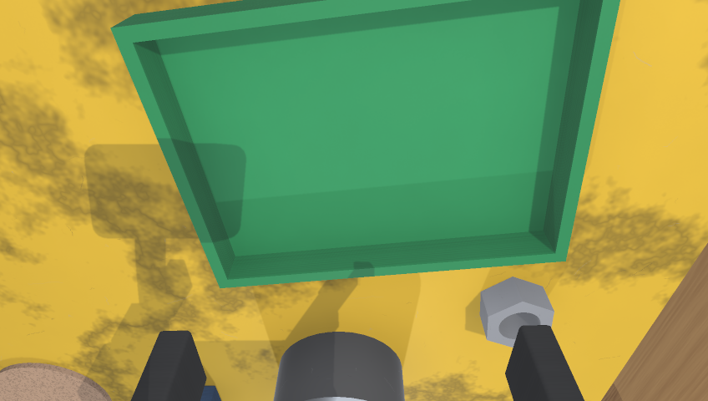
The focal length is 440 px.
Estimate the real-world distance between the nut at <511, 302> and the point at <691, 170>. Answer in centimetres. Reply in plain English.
They're about 11.6 cm apart.
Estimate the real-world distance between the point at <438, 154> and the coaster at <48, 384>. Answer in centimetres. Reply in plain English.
They're about 34.4 cm apart.
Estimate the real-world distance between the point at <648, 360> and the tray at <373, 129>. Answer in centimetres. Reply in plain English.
They're about 76.4 cm apart.
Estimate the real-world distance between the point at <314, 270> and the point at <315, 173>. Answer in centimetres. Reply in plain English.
They're about 5.5 cm apart.
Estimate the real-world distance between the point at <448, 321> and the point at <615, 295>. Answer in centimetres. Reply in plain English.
They're about 10.6 cm apart.
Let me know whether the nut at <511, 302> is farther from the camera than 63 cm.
no
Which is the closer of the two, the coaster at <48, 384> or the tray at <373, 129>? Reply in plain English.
It's the tray.
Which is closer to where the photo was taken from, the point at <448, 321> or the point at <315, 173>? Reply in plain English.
The point at <315, 173> is nearer the lens.
